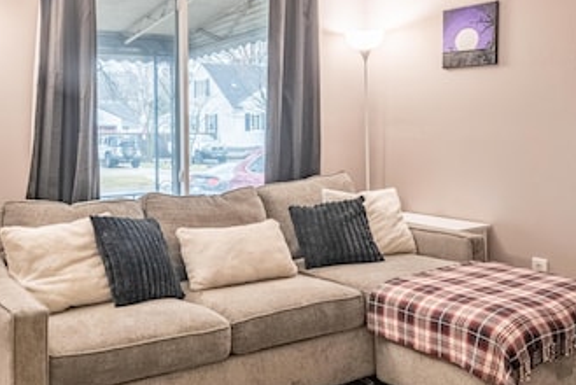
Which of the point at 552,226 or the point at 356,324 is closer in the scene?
the point at 356,324

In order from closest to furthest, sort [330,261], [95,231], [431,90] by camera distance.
[95,231]
[330,261]
[431,90]

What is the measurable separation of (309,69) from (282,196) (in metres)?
0.91

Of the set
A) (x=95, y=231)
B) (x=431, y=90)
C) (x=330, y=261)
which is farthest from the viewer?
(x=431, y=90)

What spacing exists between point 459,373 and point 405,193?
1859 mm

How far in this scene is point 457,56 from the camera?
12.7ft

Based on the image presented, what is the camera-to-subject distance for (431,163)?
13.5ft

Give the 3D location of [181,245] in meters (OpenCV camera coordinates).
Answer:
(-0.52, 0.26, 2.97)

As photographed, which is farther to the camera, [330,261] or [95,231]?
[330,261]

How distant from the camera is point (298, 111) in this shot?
389 cm

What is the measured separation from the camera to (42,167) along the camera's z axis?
9.57 feet

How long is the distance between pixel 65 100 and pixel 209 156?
1.08 m

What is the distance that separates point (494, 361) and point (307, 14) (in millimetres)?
2370

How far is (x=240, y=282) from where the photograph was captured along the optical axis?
2.94m

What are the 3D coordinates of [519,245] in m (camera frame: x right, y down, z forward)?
(1.25, 0.28, 3.71)

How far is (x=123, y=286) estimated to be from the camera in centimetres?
254

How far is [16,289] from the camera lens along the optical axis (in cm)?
221

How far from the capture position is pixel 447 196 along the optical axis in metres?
4.05

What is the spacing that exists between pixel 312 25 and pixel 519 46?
1179mm

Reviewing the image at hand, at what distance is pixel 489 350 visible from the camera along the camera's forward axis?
244 cm

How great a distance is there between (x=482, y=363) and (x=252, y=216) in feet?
4.40

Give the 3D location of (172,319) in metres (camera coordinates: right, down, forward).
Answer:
(-0.45, 0.49, 2.41)

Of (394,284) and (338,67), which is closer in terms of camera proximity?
(394,284)
